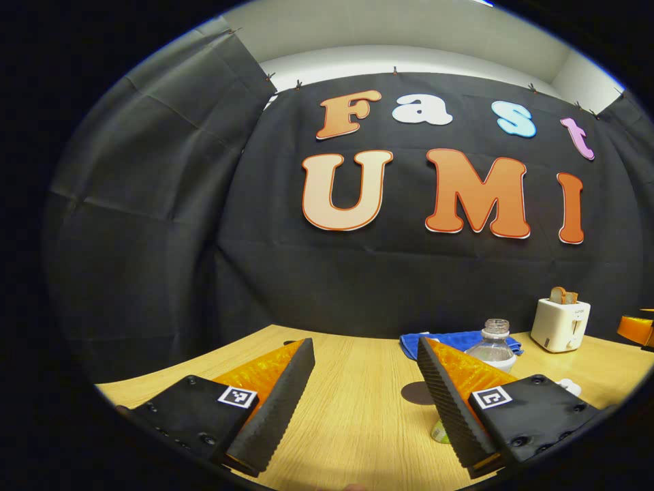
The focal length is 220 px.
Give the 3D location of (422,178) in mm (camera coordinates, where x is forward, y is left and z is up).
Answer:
(612, -295, 246)

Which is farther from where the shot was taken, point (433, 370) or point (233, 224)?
point (233, 224)

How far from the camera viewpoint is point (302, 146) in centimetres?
79.1

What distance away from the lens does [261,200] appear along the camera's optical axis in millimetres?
776

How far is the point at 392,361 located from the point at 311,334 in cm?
30.3

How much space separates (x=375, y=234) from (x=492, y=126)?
67.7 centimetres

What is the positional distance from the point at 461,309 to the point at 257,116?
51.16 inches

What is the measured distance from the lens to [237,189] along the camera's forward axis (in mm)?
805

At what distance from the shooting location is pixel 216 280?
78.7cm

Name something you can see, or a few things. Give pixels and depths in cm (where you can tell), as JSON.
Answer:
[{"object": "bottle", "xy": [493, 344], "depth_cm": 14.7}, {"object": "coaster", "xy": [416, 392], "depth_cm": 28.9}, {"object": "toaster", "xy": [561, 324]}]

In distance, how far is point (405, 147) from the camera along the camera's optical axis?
645mm

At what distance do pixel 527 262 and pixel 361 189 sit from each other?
24.04 inches

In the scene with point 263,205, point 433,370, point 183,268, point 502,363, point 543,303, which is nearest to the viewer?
point 433,370

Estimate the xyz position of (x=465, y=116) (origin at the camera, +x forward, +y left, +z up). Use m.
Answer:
(0.569, -0.498, 0.574)

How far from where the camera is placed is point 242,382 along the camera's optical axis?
0.273 feet

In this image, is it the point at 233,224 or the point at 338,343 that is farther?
the point at 233,224

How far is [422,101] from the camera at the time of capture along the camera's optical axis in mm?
649

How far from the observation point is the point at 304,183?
749 millimetres
